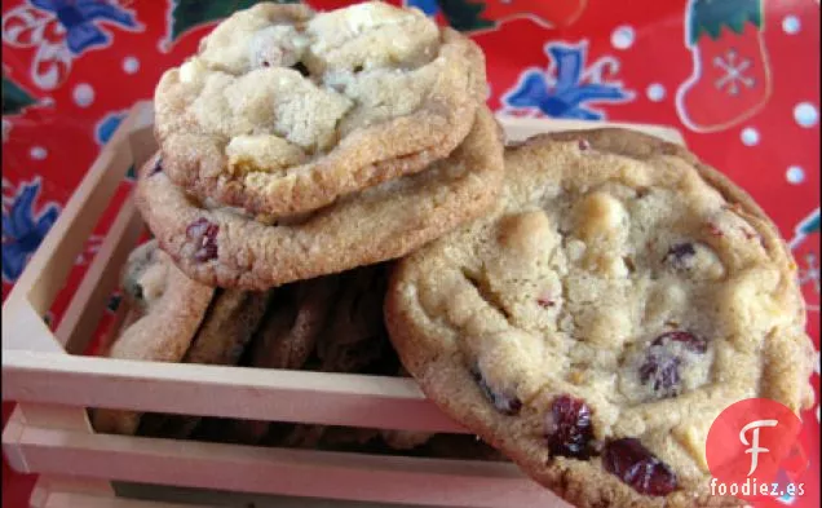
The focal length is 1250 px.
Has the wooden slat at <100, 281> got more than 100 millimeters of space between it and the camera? yep
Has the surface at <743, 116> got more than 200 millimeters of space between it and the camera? yep
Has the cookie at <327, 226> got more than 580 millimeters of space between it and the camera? nope
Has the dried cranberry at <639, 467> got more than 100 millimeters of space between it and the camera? yep
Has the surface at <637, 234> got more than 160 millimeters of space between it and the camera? yep
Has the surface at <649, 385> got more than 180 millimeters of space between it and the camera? yep
